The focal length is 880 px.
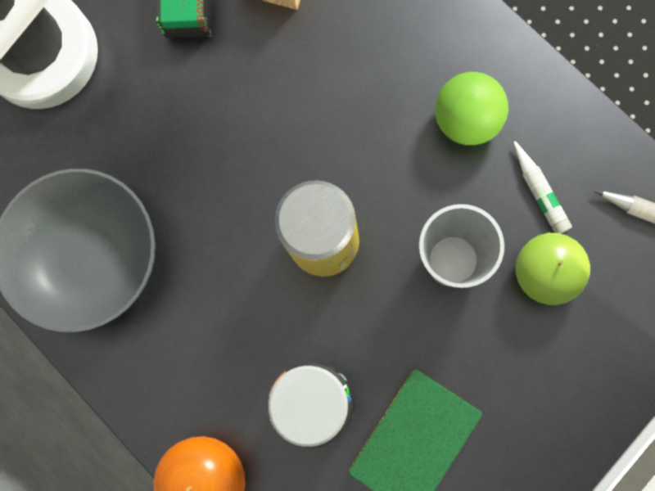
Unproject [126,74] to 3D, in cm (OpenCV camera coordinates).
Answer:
(-20.0, -17.0, 87.0)

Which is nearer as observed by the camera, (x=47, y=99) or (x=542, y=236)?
(x=542, y=236)

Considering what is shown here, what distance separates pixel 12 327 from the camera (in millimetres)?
1336

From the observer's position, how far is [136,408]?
81.9 cm

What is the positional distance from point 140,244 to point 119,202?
0.145 feet

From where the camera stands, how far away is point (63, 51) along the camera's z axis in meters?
0.841

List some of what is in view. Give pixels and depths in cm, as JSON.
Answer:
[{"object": "ball", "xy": [472, 108], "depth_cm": 77.6}, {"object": "jar", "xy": [311, 405], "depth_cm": 67.9}, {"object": "can", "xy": [318, 227], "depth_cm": 71.1}, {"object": "marker", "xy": [543, 193], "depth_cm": 81.0}]

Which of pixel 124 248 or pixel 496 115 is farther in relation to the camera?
pixel 124 248

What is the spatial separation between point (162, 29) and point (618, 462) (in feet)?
1.864

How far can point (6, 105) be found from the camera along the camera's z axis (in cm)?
87.3

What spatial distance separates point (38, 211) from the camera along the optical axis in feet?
2.727

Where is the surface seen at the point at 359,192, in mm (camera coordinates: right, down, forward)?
(30, -50, 838)

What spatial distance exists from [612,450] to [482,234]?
0.228 metres

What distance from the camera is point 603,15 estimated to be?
5.043ft

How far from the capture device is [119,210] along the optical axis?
2.743 feet

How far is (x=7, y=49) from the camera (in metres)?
0.753

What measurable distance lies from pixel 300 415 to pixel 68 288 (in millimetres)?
290
